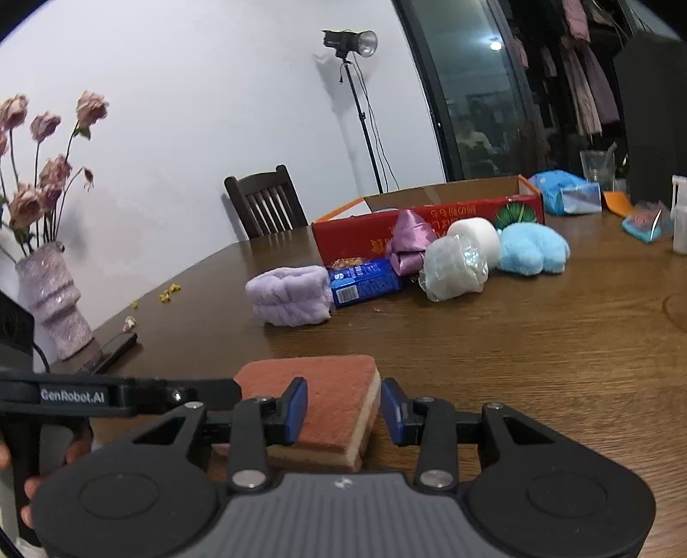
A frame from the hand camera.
- How far from the camera would you say the red cardboard box at (374, 230) is?
Options: 71.6 cm | 43.2 cm | 118.8 cm | 197.1 cm
- 43.2 cm
- In the actual world, the dark phone-like slab at (118, 346) is how far from the surface at (579, 243)?
Options: 68.0 cm | 267.5 cm | 530.6 cm | 134.9 cm
- 68.0 cm
- What's the distance from my viewpoint to the light-blue plush at (533, 253)?
Options: 15.5 cm | 51.5 cm | 28.3 cm | 93.7 cm
- 28.3 cm
- Between the blue snack pack at (365, 283) and the red cardboard box at (374, 230), how far is it?
Options: 59.2 cm | 27.6 cm | 12.9 cm
- 12.9 cm
- the depth at the dark phone-like slab at (118, 346)?
Options: 40.6 cm | 21.1 cm
- 40.6 cm
- Of the two, the blue snack pack at (365, 283) and the surface at (427, 68), which one is farther back?
Options: the blue snack pack at (365, 283) | the surface at (427, 68)
- the surface at (427, 68)
